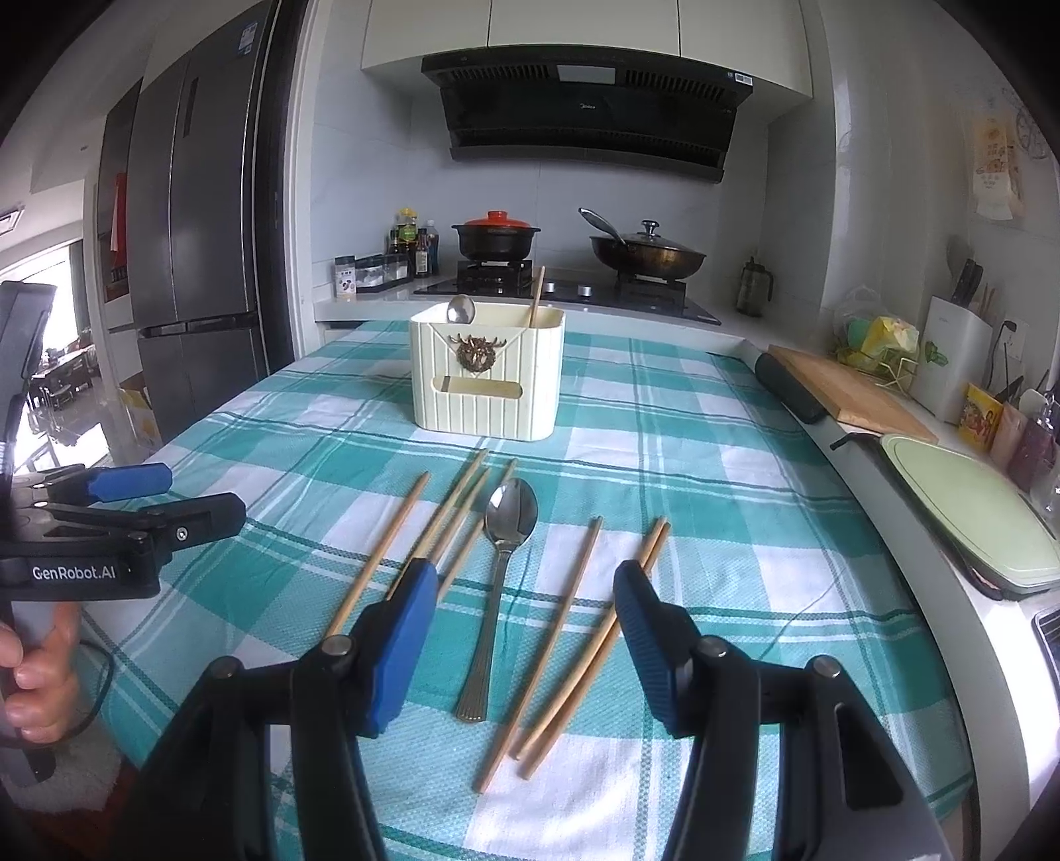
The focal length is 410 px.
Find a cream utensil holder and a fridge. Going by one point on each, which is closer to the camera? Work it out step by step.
Cream utensil holder: pixel (483, 378), depth ~ 41.5 cm
Fridge: pixel (207, 285), depth ~ 85.8 cm
Comparison: 41.5 < 85.8
Answer: cream utensil holder
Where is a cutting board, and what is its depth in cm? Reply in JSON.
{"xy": [855, 402], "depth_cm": 42.5}
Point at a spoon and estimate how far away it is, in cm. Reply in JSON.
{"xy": [513, 503], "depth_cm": 32.2}
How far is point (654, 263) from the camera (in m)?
0.897
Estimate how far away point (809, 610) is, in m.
0.242
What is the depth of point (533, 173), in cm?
114.3
